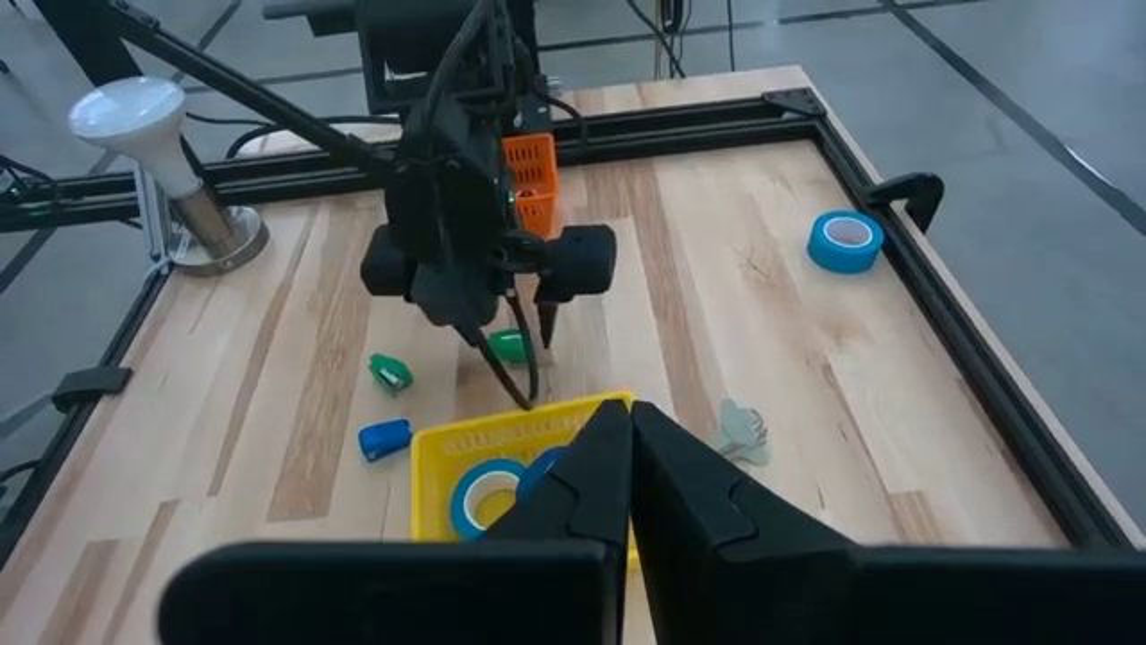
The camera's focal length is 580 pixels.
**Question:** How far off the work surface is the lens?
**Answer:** 392 millimeters

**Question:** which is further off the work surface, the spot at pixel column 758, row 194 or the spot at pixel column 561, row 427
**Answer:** the spot at pixel column 561, row 427

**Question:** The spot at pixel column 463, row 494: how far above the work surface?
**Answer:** 28 millimeters

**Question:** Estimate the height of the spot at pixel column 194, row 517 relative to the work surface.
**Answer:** 0 millimeters

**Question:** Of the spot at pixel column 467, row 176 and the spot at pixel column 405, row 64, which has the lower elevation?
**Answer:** the spot at pixel column 467, row 176

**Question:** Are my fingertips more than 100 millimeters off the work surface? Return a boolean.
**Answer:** true

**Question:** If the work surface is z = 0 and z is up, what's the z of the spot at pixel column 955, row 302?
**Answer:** 15 millimeters

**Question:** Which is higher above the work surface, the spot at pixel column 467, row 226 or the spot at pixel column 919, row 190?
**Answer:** the spot at pixel column 467, row 226

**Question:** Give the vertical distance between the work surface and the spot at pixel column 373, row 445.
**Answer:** 18 millimeters

